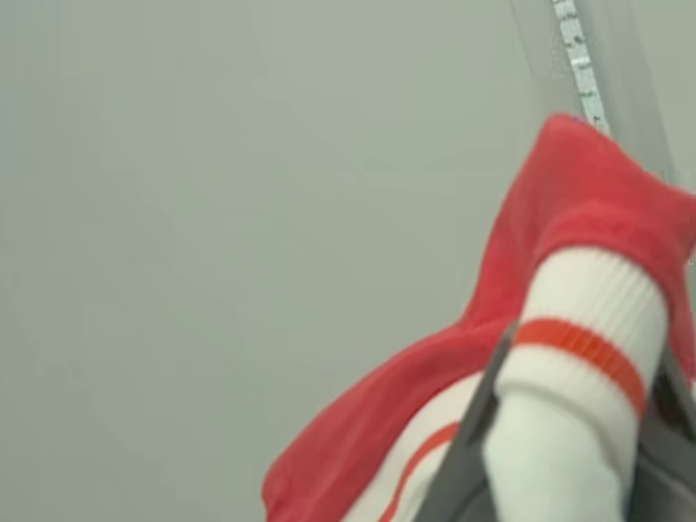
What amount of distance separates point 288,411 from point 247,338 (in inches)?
2.12

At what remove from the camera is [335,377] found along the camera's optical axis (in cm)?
48.4

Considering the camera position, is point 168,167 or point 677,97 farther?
point 168,167

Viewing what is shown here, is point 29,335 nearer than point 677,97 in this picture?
No

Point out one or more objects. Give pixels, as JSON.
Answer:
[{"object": "red-and-white garment", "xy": [376, 454]}]

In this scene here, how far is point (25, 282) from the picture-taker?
499 millimetres

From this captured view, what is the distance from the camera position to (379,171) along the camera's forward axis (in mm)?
492

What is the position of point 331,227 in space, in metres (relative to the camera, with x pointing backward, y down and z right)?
(-0.492, -0.022, -0.009)

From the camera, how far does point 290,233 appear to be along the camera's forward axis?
1.618 ft

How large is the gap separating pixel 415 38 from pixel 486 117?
0.223 feet

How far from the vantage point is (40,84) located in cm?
50.3

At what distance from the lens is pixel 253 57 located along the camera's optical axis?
0.50 meters

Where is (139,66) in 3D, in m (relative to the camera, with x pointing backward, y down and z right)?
(-0.502, -0.121, -0.125)

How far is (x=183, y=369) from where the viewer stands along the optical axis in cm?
49.1

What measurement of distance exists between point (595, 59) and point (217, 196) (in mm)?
259

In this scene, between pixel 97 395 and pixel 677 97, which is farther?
pixel 97 395

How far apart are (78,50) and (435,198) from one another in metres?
0.23

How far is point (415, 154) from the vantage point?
1.607ft
